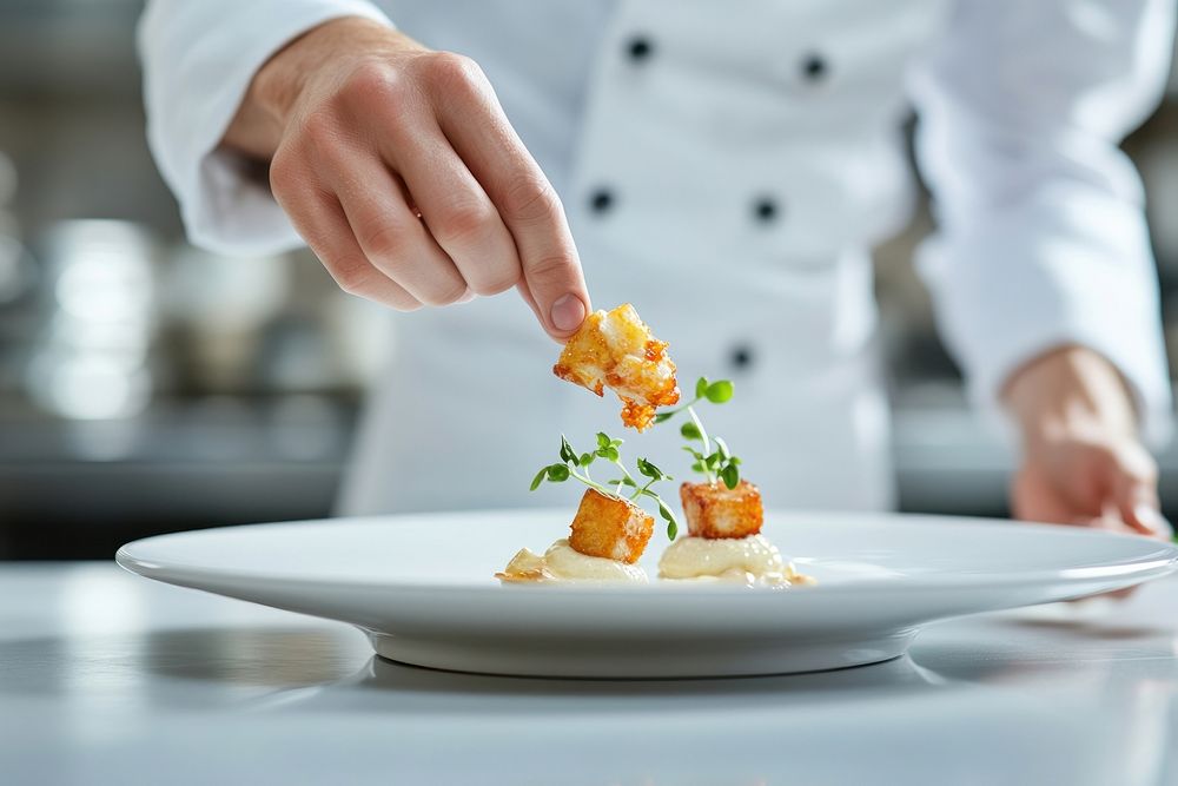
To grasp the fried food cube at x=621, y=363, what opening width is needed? 3.5 cm or so.
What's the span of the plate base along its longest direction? around 13.9 cm
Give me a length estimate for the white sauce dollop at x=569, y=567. My estimate is 4.2 cm.
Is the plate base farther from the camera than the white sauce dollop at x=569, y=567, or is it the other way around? the white sauce dollop
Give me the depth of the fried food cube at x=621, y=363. That's 64.2 cm.
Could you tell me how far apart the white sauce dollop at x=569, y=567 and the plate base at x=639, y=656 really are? The distance is about 9.6 cm.
